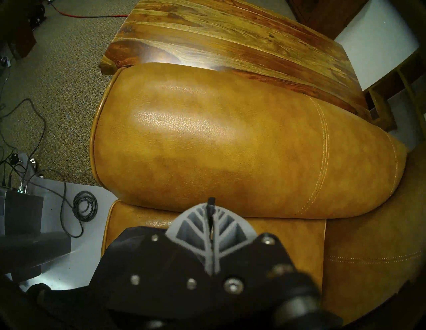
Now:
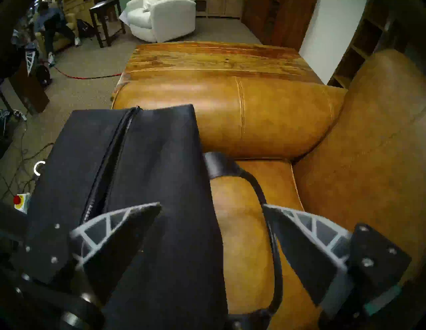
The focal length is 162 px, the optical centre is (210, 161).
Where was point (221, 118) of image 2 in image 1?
[290, 187]
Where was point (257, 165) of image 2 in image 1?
[297, 226]
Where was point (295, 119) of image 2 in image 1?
[367, 193]
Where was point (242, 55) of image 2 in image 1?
[289, 36]
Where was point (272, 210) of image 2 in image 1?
on the gripper
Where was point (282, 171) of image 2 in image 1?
[318, 234]
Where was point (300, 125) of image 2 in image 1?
[366, 200]
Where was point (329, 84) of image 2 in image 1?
[361, 95]
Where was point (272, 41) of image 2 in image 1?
[309, 20]
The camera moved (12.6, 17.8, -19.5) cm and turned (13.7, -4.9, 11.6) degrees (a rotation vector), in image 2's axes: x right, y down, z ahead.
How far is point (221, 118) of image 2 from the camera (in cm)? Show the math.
Same point in image 1: (290, 187)
Lens distortion: small
Corrected for the turn = (290, 187) rotated by (-13.7, 4.9, -11.6) degrees = (322, 211)
Shift in x = 322 − 221 = 101 px
Pixels from centre = 322 − 210 = 112 px
Depth = (focal length × move right − pixels from centre × move ahead) ÷ shift = (162 × 12.6 − 112 × (-19.5)) ÷ 101 = (2041.2 − (-2184)) ÷ 101 = 4225.2 ÷ 101 = 41.8 cm
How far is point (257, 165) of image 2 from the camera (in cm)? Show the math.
Same point in image 1: (297, 226)
Lens distortion: too large to triangulate
Depth ≈ 49.5 cm
